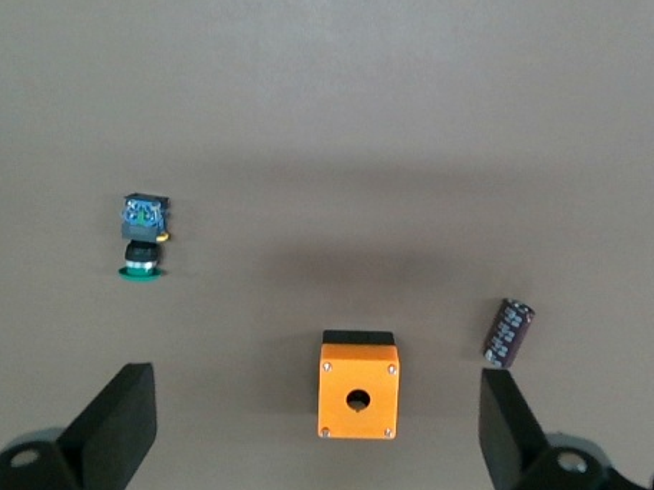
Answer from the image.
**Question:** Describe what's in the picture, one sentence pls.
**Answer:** Two dark gripper fingers reach over a plain grey surface holding an orange box with a round hole, a green push button with a blue contact block, and a dark cylinder with pale printing.

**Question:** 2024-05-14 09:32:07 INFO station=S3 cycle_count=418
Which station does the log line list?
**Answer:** The log line lists station S3.

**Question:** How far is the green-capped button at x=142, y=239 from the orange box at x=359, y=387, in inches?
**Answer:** 9.4

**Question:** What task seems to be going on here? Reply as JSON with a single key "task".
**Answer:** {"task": "picking up or assembling parts on a tabletop"}

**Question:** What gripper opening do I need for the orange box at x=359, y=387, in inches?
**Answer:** 2.9

